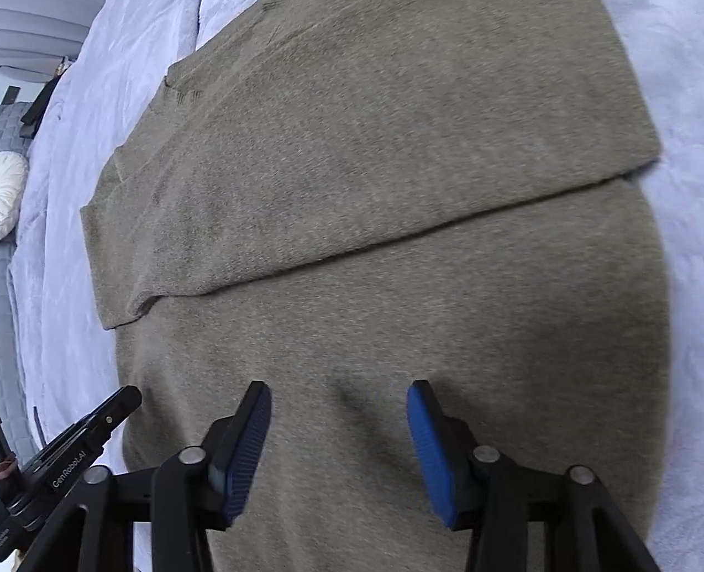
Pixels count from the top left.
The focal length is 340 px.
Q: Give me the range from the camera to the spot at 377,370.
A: Approximately 14.1 cm
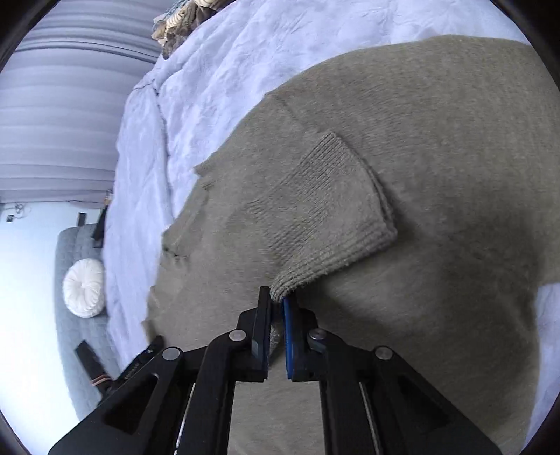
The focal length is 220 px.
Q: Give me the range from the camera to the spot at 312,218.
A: Approximately 13.3 cm
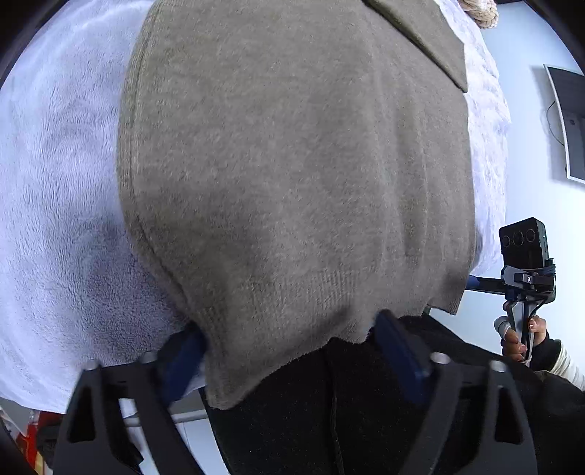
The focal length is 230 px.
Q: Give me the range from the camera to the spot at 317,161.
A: Approximately 12.0 cm
